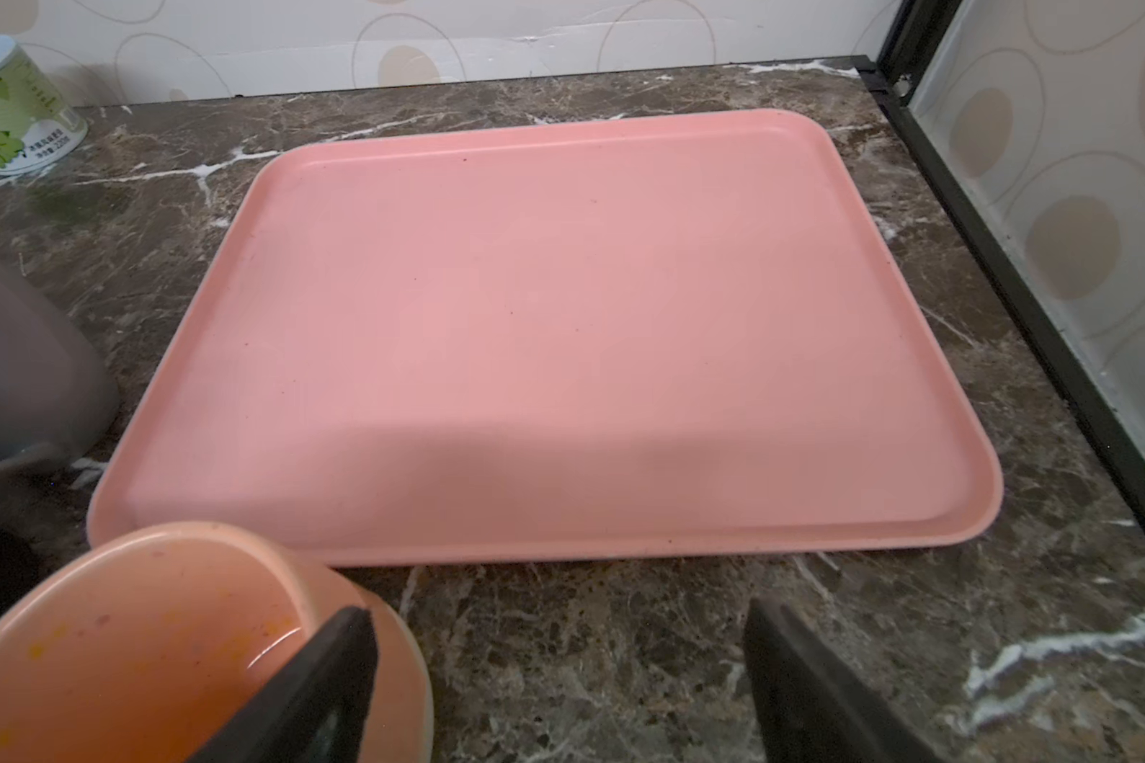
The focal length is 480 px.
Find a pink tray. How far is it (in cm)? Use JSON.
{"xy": [544, 311], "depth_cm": 26.3}
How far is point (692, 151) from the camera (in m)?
0.326
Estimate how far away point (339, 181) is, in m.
0.336
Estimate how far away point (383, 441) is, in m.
0.228
